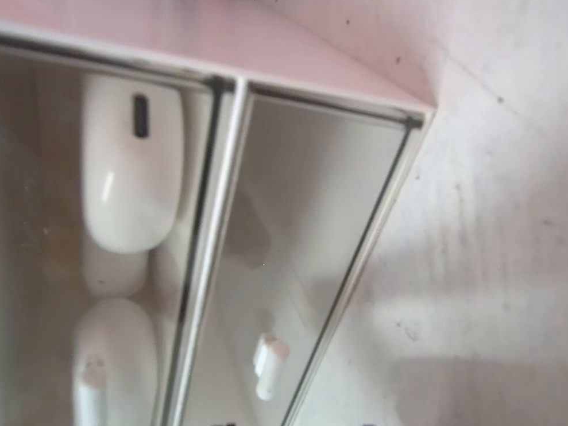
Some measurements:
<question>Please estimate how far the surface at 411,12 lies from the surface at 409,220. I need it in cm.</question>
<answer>roughly 4.9 cm</answer>
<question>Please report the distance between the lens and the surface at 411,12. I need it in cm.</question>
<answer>roughly 9.9 cm</answer>
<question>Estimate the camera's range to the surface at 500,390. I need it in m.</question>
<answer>roughly 0.077 m</answer>
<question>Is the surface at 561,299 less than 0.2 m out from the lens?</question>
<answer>yes</answer>
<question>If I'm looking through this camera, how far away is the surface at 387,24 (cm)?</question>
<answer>roughly 10.7 cm</answer>
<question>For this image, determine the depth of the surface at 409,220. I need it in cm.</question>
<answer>roughly 10.0 cm</answer>
